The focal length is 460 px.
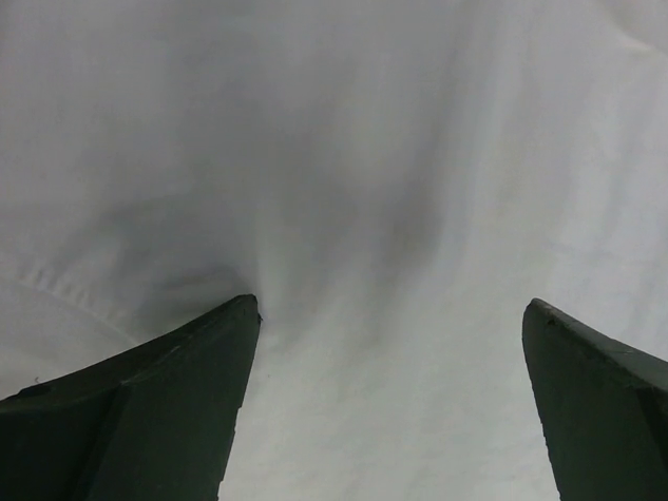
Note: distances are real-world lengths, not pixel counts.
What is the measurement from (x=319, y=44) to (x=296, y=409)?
128 mm

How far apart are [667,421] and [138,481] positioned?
9.0 cm

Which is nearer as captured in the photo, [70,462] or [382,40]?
[70,462]

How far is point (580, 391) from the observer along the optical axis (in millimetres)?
97

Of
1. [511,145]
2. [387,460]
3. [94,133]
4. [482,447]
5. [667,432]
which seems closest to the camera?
[667,432]

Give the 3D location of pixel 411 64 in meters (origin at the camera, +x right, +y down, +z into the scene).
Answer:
(0.025, -0.059, 0.143)

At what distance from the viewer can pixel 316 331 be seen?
6.55 inches

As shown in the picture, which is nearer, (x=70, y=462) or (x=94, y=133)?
(x=70, y=462)

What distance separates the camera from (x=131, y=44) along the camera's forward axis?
0.386 feet

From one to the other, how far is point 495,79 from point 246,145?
9.0 cm

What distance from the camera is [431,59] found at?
0.145 metres

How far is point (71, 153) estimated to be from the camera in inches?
4.79

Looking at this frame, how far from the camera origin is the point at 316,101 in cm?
13.8

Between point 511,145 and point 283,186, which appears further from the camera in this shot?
point 511,145

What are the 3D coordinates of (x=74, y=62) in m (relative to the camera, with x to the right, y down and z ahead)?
(-0.061, -0.045, 0.115)

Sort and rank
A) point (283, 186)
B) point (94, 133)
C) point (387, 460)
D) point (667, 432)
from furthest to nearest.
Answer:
point (387, 460) > point (283, 186) > point (94, 133) > point (667, 432)

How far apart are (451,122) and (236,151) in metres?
0.073

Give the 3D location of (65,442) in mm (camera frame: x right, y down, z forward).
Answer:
(-37, 27, 67)

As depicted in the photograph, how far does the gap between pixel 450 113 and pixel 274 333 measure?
97mm

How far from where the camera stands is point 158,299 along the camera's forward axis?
0.143 metres

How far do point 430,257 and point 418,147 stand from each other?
1.71 inches

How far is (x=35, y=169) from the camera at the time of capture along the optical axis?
0.120m

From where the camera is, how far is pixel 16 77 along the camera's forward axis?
113mm
